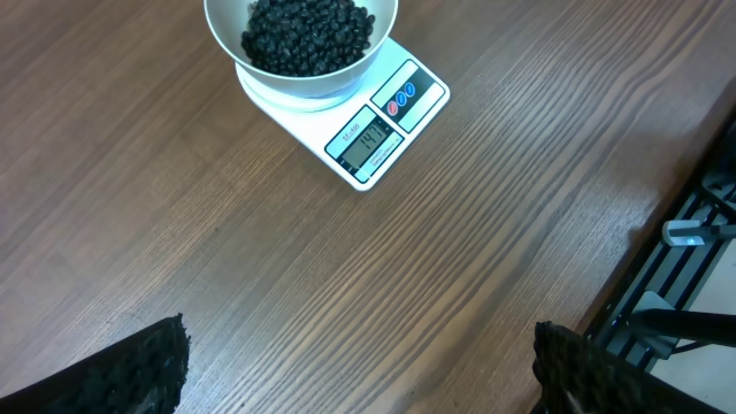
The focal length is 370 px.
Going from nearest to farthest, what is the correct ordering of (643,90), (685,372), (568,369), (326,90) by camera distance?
(568,369), (326,90), (685,372), (643,90)

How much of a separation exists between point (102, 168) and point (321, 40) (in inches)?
10.29

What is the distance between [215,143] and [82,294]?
7.69 inches

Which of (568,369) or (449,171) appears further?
(449,171)

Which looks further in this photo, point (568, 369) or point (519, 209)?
point (519, 209)

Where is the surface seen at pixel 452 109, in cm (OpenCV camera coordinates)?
(9.3, -11.0, 41.8)

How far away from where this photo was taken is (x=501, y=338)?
37.2 cm

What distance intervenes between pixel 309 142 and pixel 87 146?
0.236m

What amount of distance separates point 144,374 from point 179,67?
16.43 inches

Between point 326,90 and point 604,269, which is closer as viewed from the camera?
point 326,90

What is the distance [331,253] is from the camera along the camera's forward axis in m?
0.379

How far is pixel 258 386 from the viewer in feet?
1.148

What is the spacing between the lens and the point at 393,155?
1.269 ft

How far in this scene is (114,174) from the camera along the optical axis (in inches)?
15.11

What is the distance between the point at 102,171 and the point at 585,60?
1.824ft

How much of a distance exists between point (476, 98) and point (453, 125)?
45mm

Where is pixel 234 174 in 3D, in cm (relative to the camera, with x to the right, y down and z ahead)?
(-14.2, -3.5, 39.0)

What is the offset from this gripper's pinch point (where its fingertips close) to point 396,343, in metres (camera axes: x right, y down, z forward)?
(0.027, 0.099, 0.270)

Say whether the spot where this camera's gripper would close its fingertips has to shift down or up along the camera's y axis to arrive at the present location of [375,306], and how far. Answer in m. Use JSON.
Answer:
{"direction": "down", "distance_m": 0.064}

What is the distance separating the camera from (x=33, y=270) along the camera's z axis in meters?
0.360

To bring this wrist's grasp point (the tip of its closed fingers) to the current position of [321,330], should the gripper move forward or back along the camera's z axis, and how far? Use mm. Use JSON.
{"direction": "forward", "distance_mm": 268}

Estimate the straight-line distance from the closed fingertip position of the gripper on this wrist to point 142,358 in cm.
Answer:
5.0

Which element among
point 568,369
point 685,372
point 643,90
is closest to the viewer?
point 568,369

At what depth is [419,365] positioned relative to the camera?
1.189 ft

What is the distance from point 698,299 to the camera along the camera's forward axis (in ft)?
1.260

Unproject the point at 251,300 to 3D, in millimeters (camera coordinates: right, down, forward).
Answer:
(-116, 91, 366)

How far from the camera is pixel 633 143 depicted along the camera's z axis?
0.423 m
